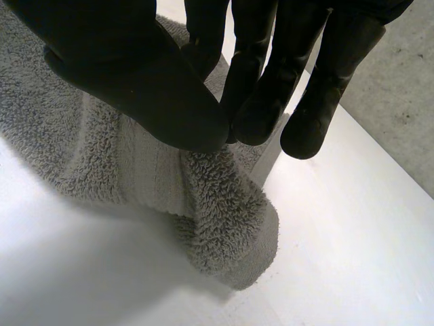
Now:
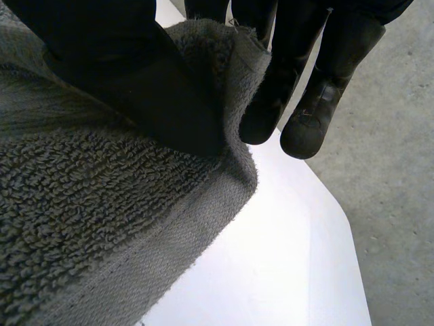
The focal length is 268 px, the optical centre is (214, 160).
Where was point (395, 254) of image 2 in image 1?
out of view
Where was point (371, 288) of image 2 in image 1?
out of view
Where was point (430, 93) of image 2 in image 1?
out of view
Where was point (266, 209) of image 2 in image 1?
out of view
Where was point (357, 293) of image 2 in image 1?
out of view
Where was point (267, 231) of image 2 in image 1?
out of view
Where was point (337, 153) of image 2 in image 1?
out of view
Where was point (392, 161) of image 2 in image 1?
out of view
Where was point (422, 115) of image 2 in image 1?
out of view
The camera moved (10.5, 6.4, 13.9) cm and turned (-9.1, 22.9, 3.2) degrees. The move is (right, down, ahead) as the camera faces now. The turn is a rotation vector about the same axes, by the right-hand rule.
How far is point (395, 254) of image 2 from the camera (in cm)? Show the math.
Same point in image 1: out of view, so can't triangulate
Depth ≈ 56.1 cm
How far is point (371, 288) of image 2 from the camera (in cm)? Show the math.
Same point in image 1: out of view, so can't triangulate
Depth ≈ 60.6 cm
